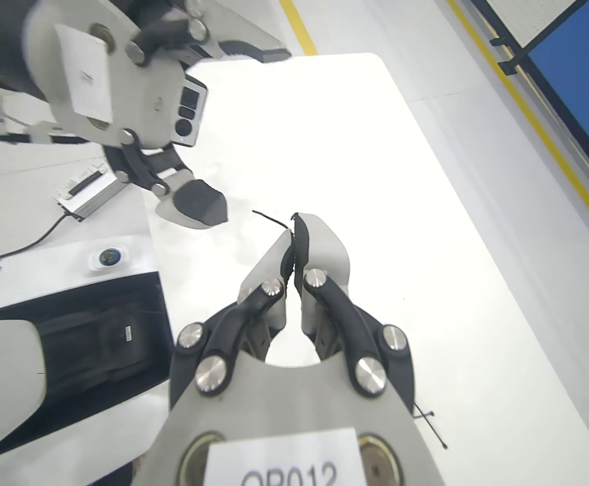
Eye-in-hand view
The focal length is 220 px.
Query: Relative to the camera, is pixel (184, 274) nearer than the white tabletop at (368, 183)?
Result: yes
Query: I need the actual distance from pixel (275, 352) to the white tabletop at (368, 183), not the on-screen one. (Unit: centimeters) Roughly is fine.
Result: 34 centimeters
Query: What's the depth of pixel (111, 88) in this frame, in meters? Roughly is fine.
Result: 0.11 meters
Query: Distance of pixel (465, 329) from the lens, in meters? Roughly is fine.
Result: 0.37 meters
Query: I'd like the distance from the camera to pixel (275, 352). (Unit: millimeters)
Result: 300 millimeters
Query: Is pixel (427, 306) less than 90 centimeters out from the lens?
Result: yes
